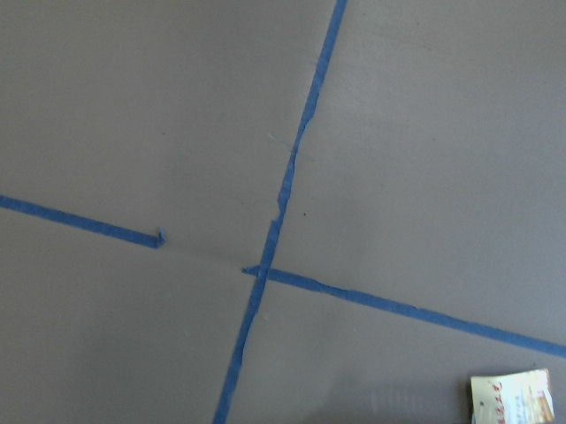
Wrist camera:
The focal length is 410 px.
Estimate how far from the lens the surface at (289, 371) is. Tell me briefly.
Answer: I'd estimate 33.3cm.
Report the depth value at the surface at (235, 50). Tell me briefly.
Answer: Maybe 37.4cm.
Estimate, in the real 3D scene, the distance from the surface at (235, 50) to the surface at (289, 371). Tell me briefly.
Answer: Somewhere around 28.5cm.
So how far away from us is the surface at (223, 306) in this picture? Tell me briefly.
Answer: It's about 33.8cm away.
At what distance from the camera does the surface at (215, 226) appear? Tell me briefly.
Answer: It's roughly 34.8cm from the lens.
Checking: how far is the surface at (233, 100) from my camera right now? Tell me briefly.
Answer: Somewhere near 36.6cm.
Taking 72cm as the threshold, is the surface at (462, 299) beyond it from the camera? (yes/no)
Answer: no
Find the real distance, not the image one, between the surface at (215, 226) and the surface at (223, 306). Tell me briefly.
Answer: That's roughly 6.7cm.
